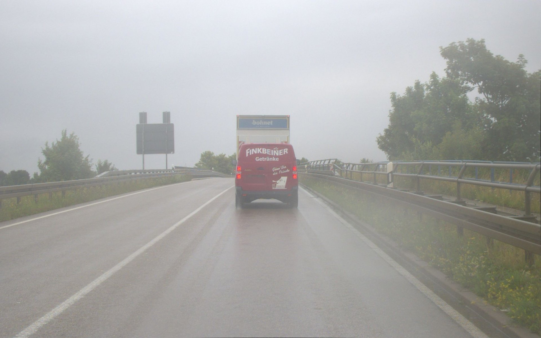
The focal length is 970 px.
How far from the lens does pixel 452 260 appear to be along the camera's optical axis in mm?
11457

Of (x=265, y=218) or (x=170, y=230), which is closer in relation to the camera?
(x=170, y=230)

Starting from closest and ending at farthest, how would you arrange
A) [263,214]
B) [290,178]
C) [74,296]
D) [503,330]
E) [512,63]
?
[503,330], [74,296], [263,214], [290,178], [512,63]

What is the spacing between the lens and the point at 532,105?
1423 inches

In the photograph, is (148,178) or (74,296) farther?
(148,178)

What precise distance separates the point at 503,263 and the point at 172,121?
65.9 meters

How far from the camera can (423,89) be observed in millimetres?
62231

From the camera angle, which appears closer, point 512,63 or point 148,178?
point 512,63

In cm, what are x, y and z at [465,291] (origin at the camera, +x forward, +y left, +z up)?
(1025, -209, -133)

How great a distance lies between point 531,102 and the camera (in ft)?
119

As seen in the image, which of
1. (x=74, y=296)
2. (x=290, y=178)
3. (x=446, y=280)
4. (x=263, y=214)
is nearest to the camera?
(x=74, y=296)

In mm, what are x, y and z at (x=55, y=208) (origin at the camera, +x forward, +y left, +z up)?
(26638, 5874, -1179)

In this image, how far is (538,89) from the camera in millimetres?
36966

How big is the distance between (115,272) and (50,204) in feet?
52.4

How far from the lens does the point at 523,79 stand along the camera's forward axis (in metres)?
36.8

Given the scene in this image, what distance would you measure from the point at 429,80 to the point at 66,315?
54.7 meters

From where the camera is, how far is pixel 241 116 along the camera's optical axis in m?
45.4

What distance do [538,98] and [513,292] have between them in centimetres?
2960

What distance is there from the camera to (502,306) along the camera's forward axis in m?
9.28

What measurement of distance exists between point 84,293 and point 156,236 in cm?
777

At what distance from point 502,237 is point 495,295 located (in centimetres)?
210

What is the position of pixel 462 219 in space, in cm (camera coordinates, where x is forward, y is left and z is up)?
(1353, -271, -75)

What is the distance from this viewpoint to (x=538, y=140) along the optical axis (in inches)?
1460
